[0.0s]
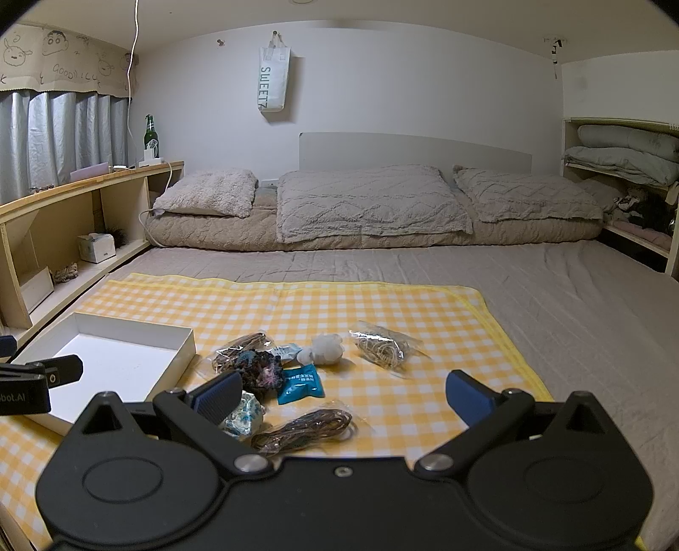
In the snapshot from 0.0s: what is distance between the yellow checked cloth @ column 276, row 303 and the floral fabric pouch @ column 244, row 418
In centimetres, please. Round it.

40

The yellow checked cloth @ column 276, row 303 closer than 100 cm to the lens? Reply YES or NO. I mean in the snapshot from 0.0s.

YES

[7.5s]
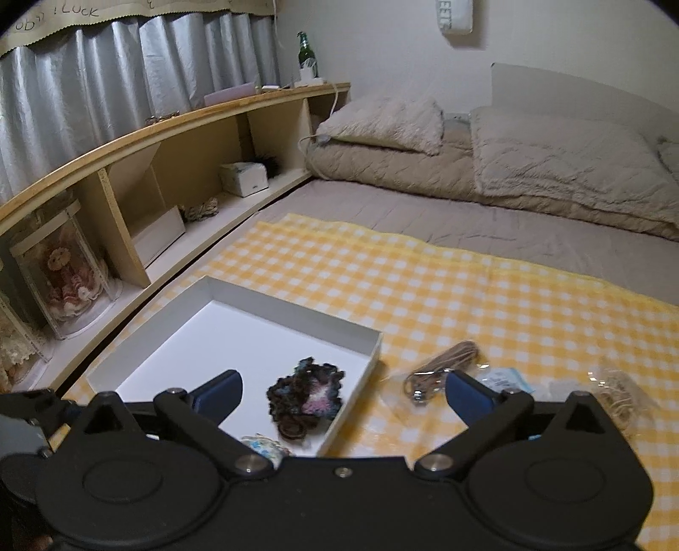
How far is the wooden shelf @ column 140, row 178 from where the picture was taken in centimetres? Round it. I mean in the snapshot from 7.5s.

60

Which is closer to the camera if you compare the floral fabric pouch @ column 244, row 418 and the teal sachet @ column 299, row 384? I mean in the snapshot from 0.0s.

floral fabric pouch

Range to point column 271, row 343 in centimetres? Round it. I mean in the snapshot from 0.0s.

55

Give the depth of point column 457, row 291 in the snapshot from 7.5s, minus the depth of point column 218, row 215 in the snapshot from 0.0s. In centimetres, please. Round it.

-55

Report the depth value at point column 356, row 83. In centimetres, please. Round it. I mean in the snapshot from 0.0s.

116

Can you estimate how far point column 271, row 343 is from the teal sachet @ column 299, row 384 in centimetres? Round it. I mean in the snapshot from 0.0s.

15

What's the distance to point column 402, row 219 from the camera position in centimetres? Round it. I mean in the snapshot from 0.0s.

107

